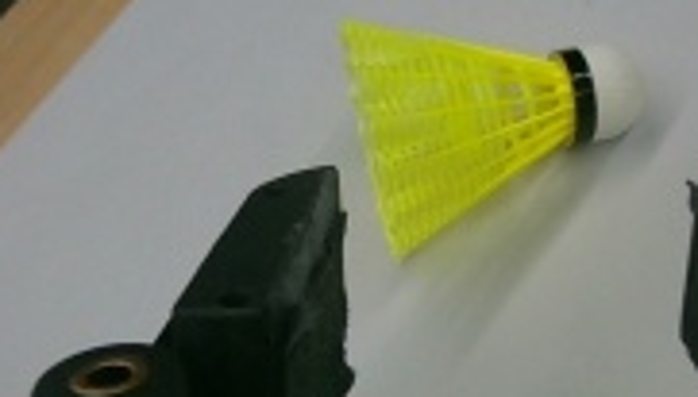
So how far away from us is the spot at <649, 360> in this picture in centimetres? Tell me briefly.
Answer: It's about 19.6 centimeters away.
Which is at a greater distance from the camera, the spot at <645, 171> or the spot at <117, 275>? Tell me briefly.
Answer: The spot at <117, 275> lies farther out.
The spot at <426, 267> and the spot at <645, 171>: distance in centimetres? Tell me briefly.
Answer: About 6.7 centimeters, straight-line.
